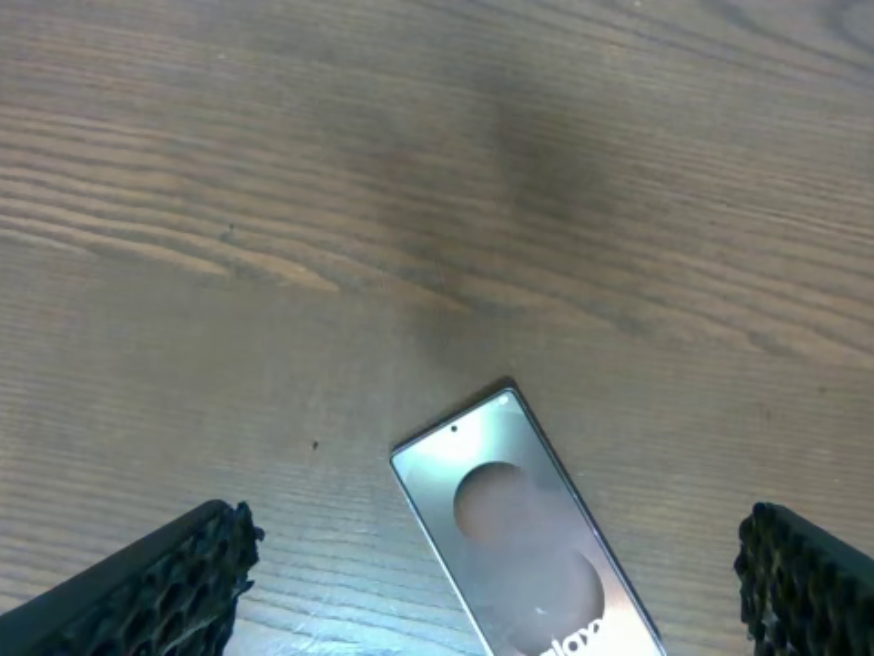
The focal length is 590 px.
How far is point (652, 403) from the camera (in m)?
0.337
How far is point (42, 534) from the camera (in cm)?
29.3
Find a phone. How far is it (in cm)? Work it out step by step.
Position in the image: (552, 604)
Edges: (456, 591), (589, 515)
Span in the image = sqrt((589 - 456)**2 + (591 - 515)**2) = 153 px
Actual span ~ 8.0 cm
Depth = focal length * actual span / span in the image = 590 * 8.0 / 153 = 30.8 cm
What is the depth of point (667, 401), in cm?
33.9
